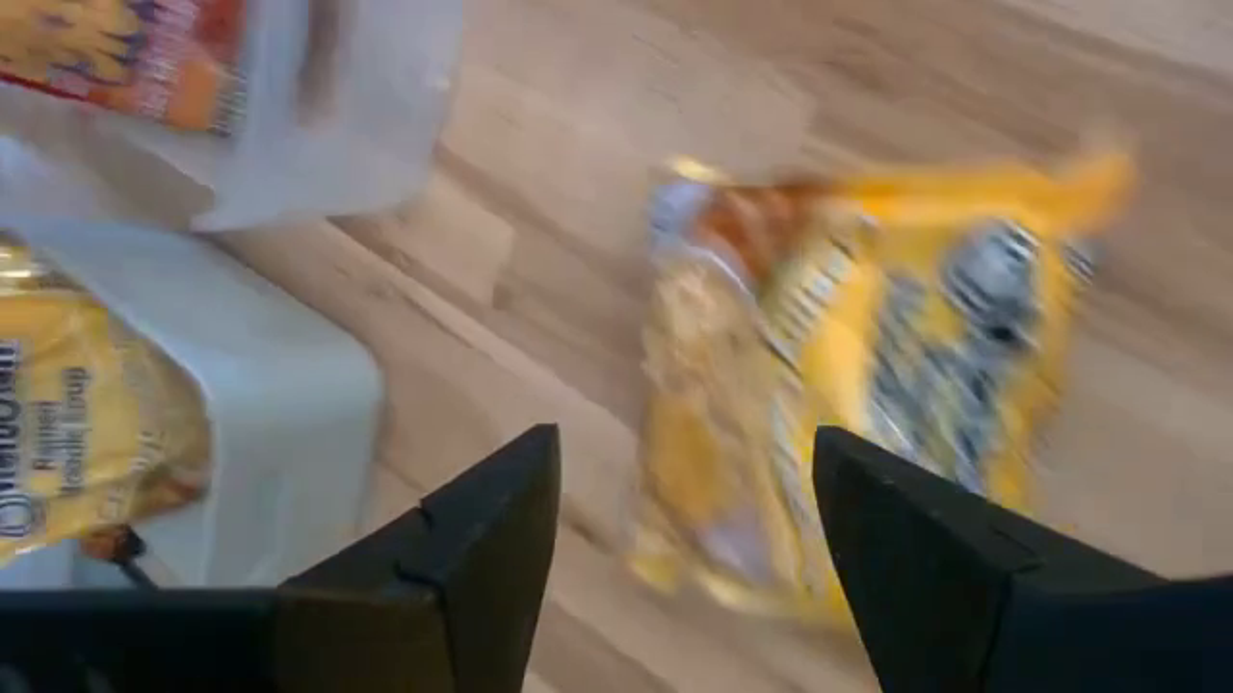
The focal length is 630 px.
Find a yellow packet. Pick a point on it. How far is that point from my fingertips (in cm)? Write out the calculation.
Where the fingertips would meet: at (688, 452), depth: about 10.9 cm
Yellow packet: at (867, 376), depth: about 15.5 cm
Ahead = object depth - fingertip depth = 15.5 - 10.9 = 4.6 cm
Right of the fingertips: about 4.9 cm
Down from the fingertips: about -1.1 cm
Straight-line distance = sqrt(ahead^2 + right^2 + down^2) = sqrt(4.6^2 + 4.9^2 + (-1.1)^2) = 6.8 cm
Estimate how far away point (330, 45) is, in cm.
27.2
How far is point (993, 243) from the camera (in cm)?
14.2
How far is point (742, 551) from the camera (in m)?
0.18
